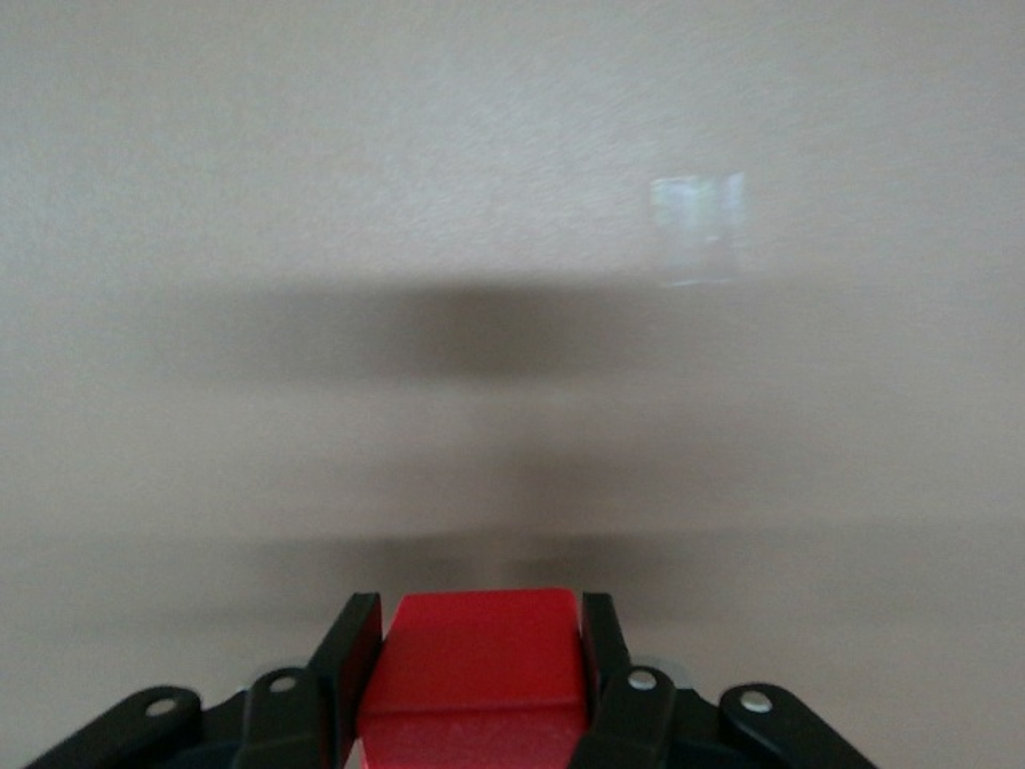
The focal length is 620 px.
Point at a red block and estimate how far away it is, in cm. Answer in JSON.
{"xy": [474, 688], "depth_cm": 13.3}
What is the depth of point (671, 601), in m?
0.198
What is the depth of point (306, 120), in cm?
16.8
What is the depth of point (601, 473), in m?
0.189
